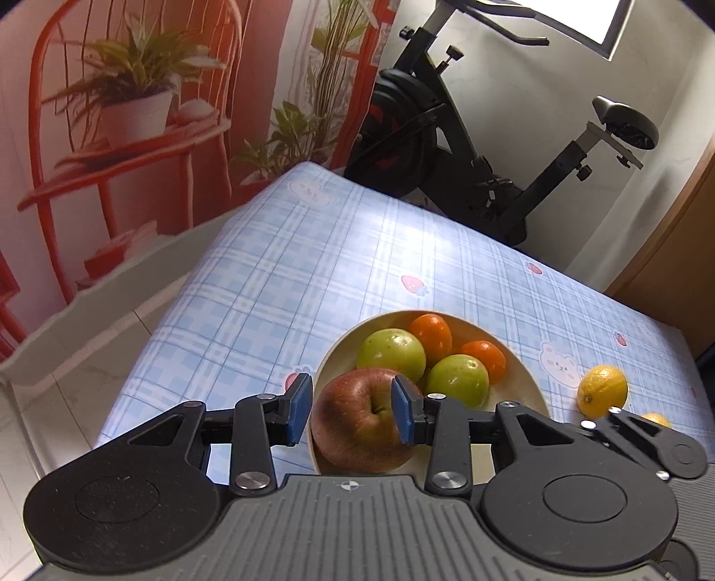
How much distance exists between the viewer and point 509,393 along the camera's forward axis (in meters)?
0.250

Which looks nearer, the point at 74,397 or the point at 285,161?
the point at 74,397

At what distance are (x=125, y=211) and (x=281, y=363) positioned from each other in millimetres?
522

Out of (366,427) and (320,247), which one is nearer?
(366,427)

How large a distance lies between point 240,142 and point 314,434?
688 millimetres

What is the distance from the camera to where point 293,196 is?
0.374 meters

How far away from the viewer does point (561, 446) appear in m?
0.065

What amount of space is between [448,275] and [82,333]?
0.749 meters

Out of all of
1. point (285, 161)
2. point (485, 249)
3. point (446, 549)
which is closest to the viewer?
point (446, 549)

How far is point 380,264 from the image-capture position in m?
0.331

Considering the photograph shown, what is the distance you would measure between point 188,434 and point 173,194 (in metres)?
0.659

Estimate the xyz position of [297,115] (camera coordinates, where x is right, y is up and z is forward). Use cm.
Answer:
(-13.3, 46.2, 73.0)

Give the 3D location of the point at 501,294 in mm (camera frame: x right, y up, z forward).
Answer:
(171, 9, 354)

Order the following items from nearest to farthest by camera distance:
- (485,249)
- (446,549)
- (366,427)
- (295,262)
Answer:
(446,549)
(366,427)
(295,262)
(485,249)

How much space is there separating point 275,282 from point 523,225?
937 mm

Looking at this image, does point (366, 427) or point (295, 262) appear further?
point (295, 262)

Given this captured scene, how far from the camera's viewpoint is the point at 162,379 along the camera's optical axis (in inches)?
7.86

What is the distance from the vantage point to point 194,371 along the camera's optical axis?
0.691 feet

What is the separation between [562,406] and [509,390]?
8.0 centimetres

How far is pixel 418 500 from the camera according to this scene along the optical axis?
0.182 ft

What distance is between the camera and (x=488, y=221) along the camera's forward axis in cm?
98.3

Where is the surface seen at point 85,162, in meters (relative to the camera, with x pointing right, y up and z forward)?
(-0.438, 0.229, 0.383)

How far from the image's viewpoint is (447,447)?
73 millimetres
